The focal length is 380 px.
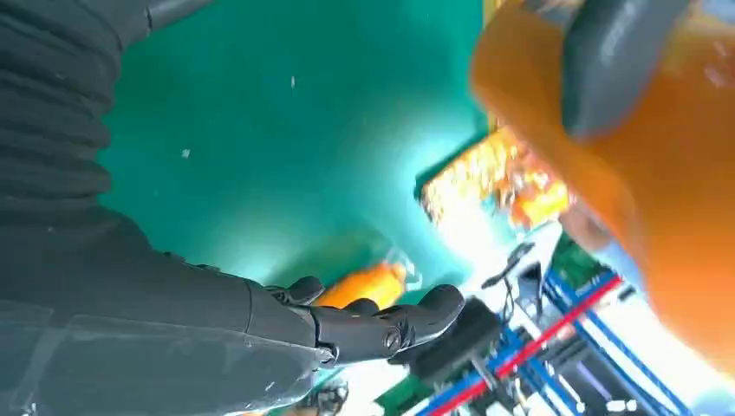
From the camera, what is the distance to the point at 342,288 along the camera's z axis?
18.21 inches

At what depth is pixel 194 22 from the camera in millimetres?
195

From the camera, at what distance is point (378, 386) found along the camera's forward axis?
1.112m

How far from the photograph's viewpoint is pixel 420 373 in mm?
886

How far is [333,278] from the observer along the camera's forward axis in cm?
48.4

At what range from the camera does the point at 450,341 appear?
2.857 feet

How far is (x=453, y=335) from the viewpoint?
2.865 feet

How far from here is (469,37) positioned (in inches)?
12.03
